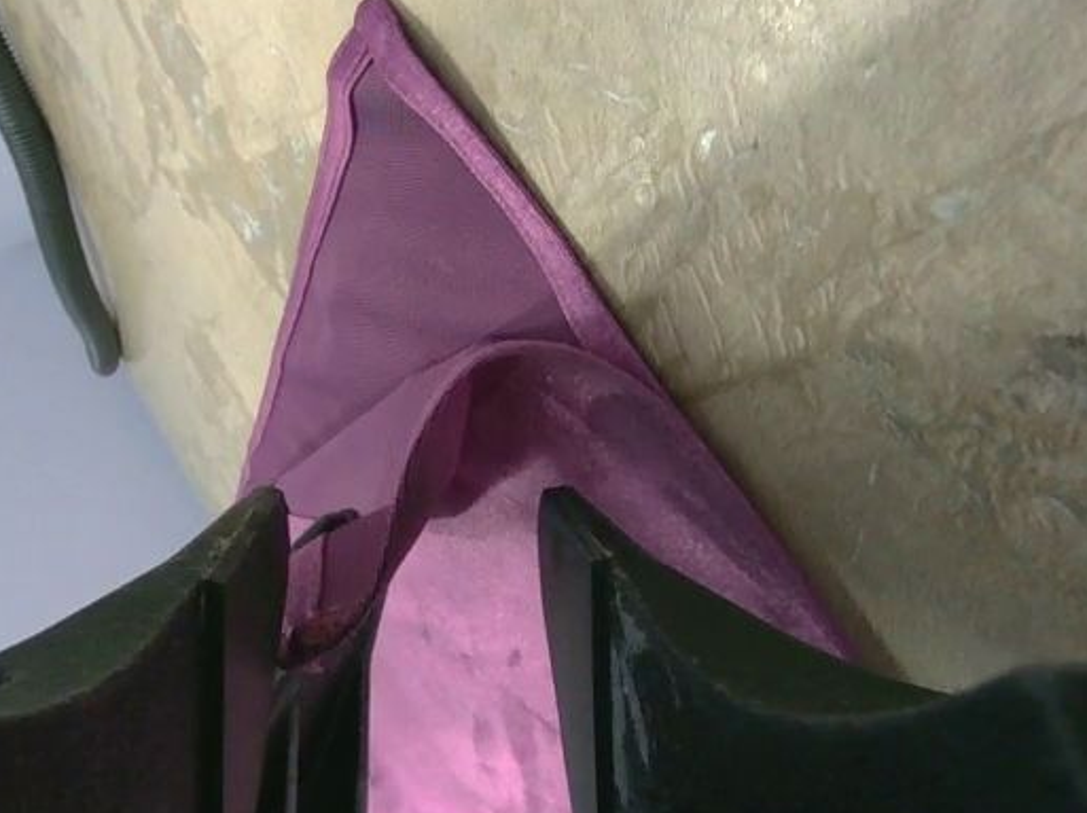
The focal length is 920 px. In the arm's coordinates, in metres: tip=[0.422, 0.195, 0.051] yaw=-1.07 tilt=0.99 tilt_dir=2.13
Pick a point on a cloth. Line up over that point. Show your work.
Cloth: at (462, 394)
Going straight down, the gripper lands at: (566, 418)
Offset right in the picture ≈ -0.016 m
Offset up in the picture ≈ -0.005 m, ignoring height (the point only appears above the landing spot because of the viewpoint)
Picture right, in the arm's axes = (cos(yaw), sin(yaw)) = (cos(-1.07), sin(-1.07)) = (0.480, -0.877)
Picture up, in the arm's axes = (-sin(yaw), cos(yaw)) = (0.877, 0.480)
Move = offset right × picture right + offset up × picture up = -0.016 × (0.480, -0.877) + (-0.005) × (0.877, 0.480) = (-0.012, 0.012) m
Target = tip + move = (0.422, 0.195) + (-0.012, 0.012) = (0.410, 0.207) m
Distance to move = √((-0.012)² + 0.012²) = 0.017 m
Lined up already (within 0.02 m)? 0.017 < 0.02, so yes
